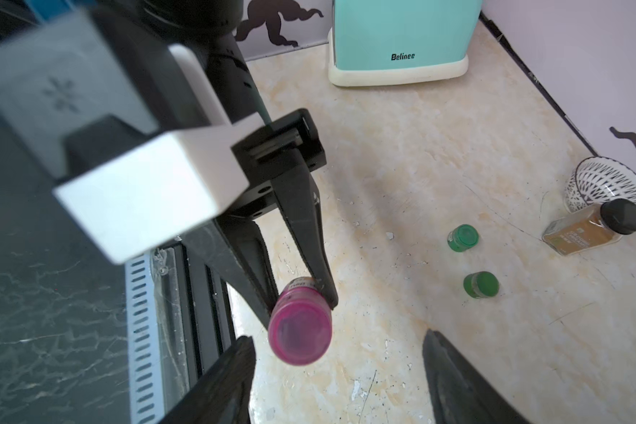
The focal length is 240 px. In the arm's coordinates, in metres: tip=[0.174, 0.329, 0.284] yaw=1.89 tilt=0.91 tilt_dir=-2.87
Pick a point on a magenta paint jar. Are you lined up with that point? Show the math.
Magenta paint jar: at (301, 313)
Going straight down, the gripper lands at: (334, 343)
Gap right in the picture ≈ -0.017 m
Gap up in the picture ≈ 0.013 m
Picture right, in the arm's axes = (cos(yaw), sin(yaw)) = (cos(1.89), sin(1.89)) = (-0.314, 0.949)
Picture up, in the arm's axes = (-sin(yaw), cos(yaw)) = (-0.949, -0.314)
Move = gap right * picture right + gap up * picture up = -0.017 * (-0.314, 0.949) + 0.013 * (-0.949, -0.314) = (-0.007, -0.020) m
Goal = tip + move = (0.174, 0.329) + (-0.007, -0.020) = (0.167, 0.309) m
Distance to move = sqrt((-0.007)^2 + (-0.020)^2) = 0.021 m
Lined up (within 0.02 m)? 0.021 >= 0.02, so no
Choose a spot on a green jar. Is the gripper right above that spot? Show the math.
Green jar: at (463, 238)
Going straight down, the gripper lands at: (334, 343)
Gap right in the picture ≈ 0.200 m
Gap up in the picture ≈ 0.124 m
Picture right, in the arm's axes = (cos(yaw), sin(yaw)) = (cos(1.89), sin(1.89)) = (-0.314, 0.949)
Picture up, in the arm's axes = (-sin(yaw), cos(yaw)) = (-0.949, -0.314)
Move = gap right * picture right + gap up * picture up = 0.200 * (-0.314, 0.949) + 0.124 * (-0.949, -0.314) = (-0.180, 0.151) m
Goal = tip + move = (0.174, 0.329) + (-0.180, 0.151) = (-0.006, 0.480) m
Distance to move = sqrt((-0.180)^2 + 0.151^2) = 0.235 m
Lined up (within 0.02 m)? 0.235 >= 0.02, so no
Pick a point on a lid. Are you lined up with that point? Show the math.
Lid: at (622, 214)
Going straight down, the gripper lands at: (334, 343)
Gap right in the picture ≈ 0.370 m
Gap up in the picture ≈ 0.135 m
Picture right, in the arm's axes = (cos(yaw), sin(yaw)) = (cos(1.89), sin(1.89)) = (-0.314, 0.949)
Picture up, in the arm's axes = (-sin(yaw), cos(yaw)) = (-0.949, -0.314)
Move = gap right * picture right + gap up * picture up = 0.370 * (-0.314, 0.949) + 0.135 * (-0.949, -0.314) = (-0.244, 0.309) m
Goal = tip + move = (0.174, 0.329) + (-0.244, 0.309) = (-0.070, 0.638) m
Distance to move = sqrt((-0.244)^2 + 0.309^2) = 0.394 m
Lined up (within 0.02 m)? 0.394 >= 0.02, so no
